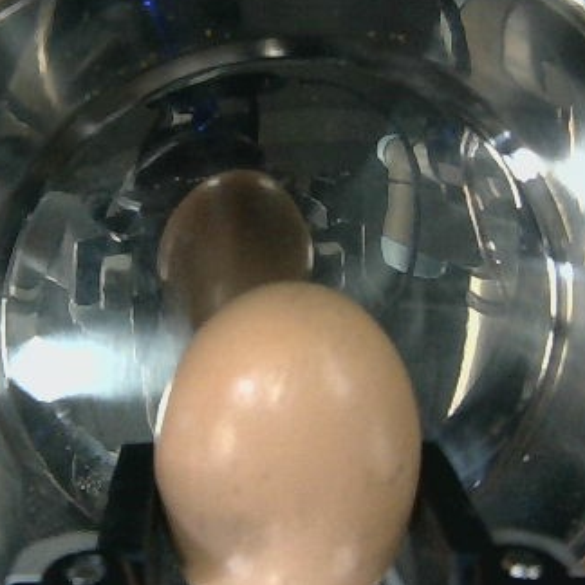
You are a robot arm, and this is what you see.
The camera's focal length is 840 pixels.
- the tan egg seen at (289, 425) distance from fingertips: 0.039 m
